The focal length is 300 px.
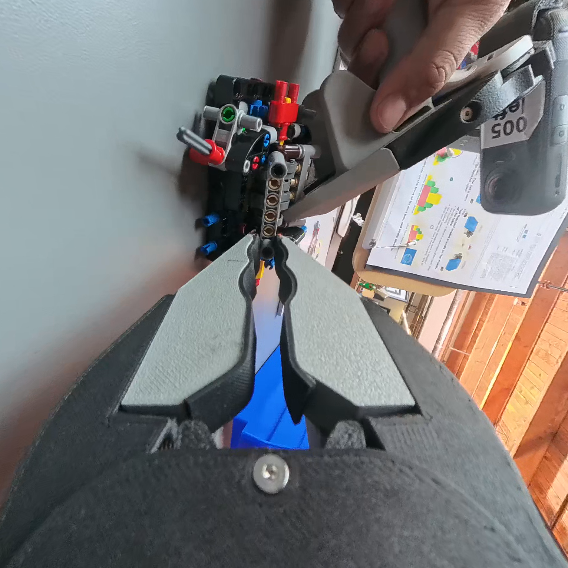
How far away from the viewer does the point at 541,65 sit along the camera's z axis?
0.155m

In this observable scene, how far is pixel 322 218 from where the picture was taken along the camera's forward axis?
0.403 m

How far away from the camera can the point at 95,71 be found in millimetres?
74

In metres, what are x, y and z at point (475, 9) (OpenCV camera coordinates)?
(0.079, -0.115, 0.123)

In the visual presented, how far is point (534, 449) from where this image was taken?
161.81 inches

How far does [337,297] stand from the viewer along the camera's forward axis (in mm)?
97

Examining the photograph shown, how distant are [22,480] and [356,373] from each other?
6.8 centimetres

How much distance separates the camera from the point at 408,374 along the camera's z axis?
74mm

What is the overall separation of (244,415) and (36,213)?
26.4 centimetres

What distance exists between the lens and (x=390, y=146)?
14.9cm

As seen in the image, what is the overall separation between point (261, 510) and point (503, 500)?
0.041m

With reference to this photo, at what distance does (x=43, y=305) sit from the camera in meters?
0.085

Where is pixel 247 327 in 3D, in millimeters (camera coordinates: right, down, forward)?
(-10, 12, 84)

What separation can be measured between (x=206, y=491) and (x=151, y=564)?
1.0 cm

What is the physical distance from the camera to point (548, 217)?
0.634 meters

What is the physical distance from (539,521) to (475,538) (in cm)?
1.5

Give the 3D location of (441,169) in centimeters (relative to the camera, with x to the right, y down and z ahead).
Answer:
(26.9, -20.1, 52.1)

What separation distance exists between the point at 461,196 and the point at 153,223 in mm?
584
